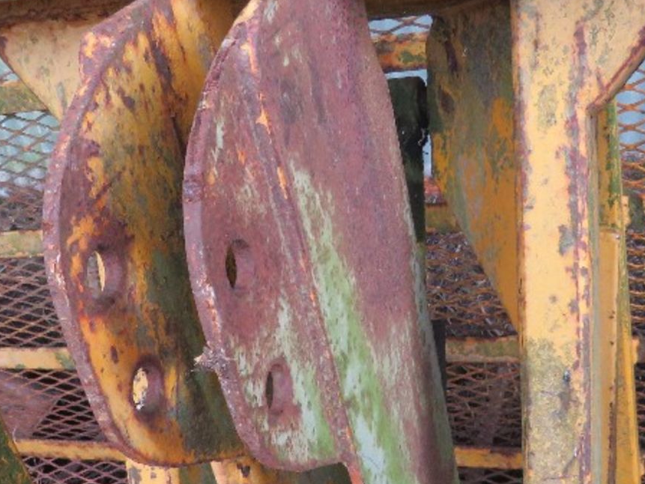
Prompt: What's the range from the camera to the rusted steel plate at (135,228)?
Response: about 37.1 inches

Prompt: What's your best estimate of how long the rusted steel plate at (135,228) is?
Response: about 15.0 inches

